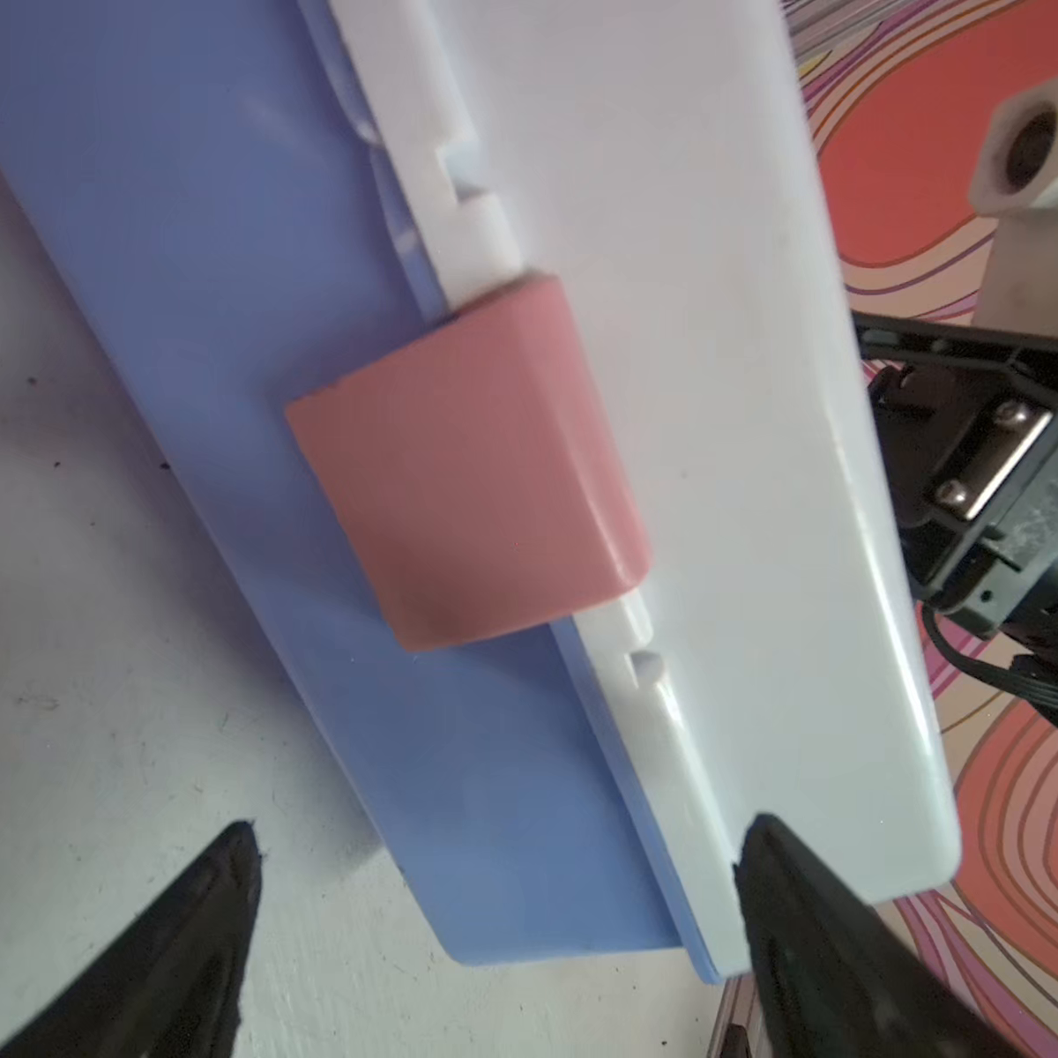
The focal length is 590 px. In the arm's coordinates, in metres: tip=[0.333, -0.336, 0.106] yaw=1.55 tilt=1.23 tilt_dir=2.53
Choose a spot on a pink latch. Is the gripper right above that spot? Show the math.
Pink latch: pixel (466, 468)
Spot straight below the gripper: (160, 848)
Offset right in the image ≈ -0.025 m (as if seen from straight overhead; perspective puts the point's pixel right of the landing spot)
Offset up in the image ≈ 0.051 m
Image right, in the arm's axes = (cos(yaw), sin(yaw)) = (cos(1.55), sin(1.55)) = (0.021, 1.000)
Image up, in the arm's axes = (-sin(yaw), cos(yaw)) = (-1.000, 0.021)
Move = offset right * image right + offset up * image up = -0.025 * (0.021, 1.000) + 0.051 * (-1.000, 0.021) = (-0.052, -0.024) m
Target = tip + move = (0.333, -0.336) + (-0.052, -0.024) = (0.281, -0.360) m
Length of the move = sqrt((-0.052)^2 + (-0.024)^2) = 0.057 m
Lined up (within 0.02 m)? 0.057 >= 0.02, so no
